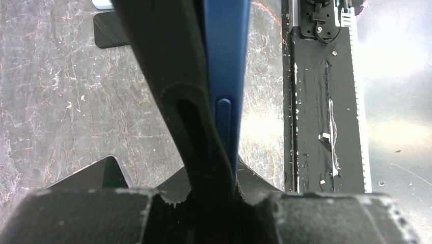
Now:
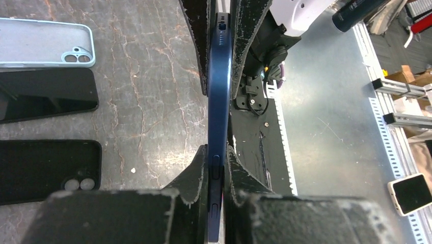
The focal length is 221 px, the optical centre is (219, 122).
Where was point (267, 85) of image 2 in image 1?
[342, 13]
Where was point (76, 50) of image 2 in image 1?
out of view
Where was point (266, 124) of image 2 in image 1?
[334, 52]
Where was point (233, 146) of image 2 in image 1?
[294, 73]
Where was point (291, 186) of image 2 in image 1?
[358, 117]
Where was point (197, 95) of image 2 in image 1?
[261, 25]
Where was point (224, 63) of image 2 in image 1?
moved
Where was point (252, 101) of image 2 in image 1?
[320, 28]
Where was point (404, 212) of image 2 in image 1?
out of view
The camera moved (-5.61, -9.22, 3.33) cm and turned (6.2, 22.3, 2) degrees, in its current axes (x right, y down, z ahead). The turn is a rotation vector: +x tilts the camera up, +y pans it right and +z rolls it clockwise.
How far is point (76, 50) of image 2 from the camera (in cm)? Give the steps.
In image 1: out of view, so can't triangulate
Estimated depth: about 34.3 cm
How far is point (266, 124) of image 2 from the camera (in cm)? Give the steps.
In image 1: (334, 52)
Lens distortion: small
Without the rotation = (334, 52) rotated by (-6.2, -22.3, -2) degrees = (236, 82)
Shift in y = 82 - 124 = -42 px
Pixels from centre = 82 - 122 = -40 px
Depth = (focal length * move down - pixels from centre * move ahead) / shift = (221 * (-9.22) - (-40) * 3.33) / (-42) = (-2037.62 - (-133.2)) / (-42) = -1904.42 / (-42) = 45.3 cm
